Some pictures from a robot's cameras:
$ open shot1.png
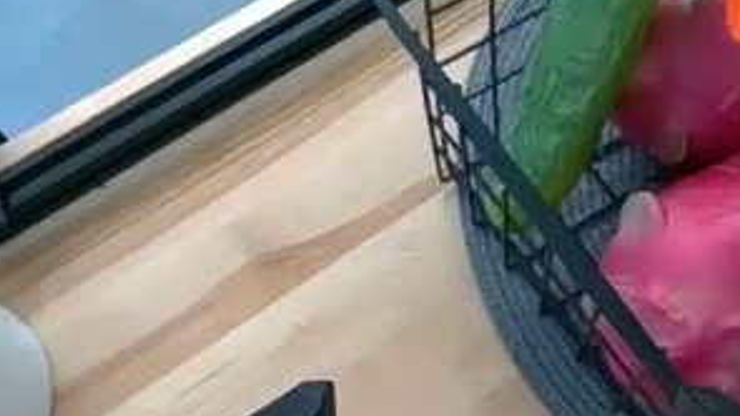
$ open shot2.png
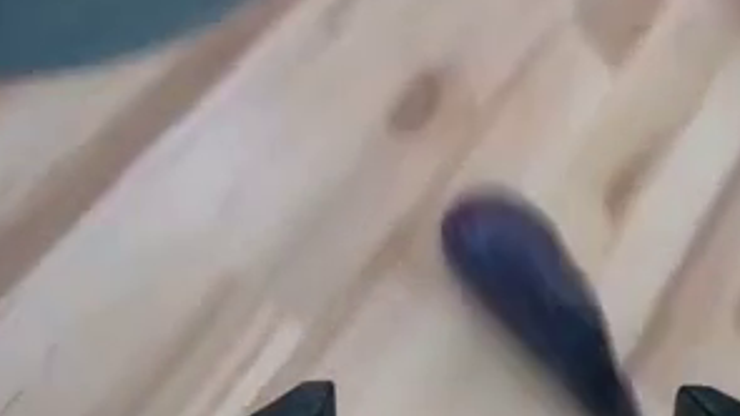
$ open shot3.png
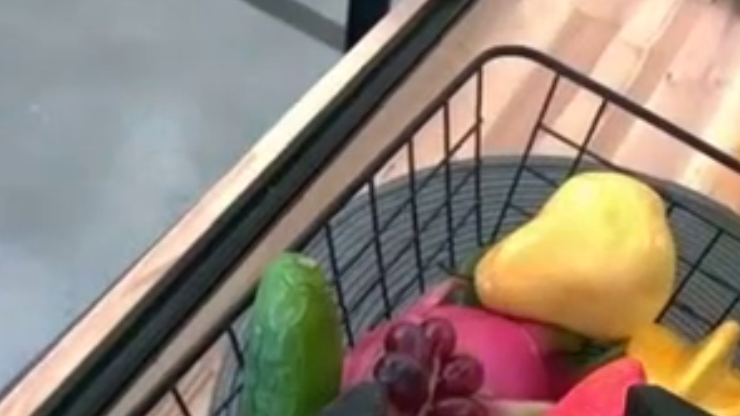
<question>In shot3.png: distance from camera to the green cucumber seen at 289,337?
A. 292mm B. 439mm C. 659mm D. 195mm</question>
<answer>A.</answer>
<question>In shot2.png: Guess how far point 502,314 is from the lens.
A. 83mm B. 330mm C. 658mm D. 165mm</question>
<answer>B.</answer>
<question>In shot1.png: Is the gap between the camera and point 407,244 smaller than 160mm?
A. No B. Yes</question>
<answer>A.</answer>
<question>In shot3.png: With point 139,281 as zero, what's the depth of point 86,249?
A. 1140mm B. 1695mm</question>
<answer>A.</answer>
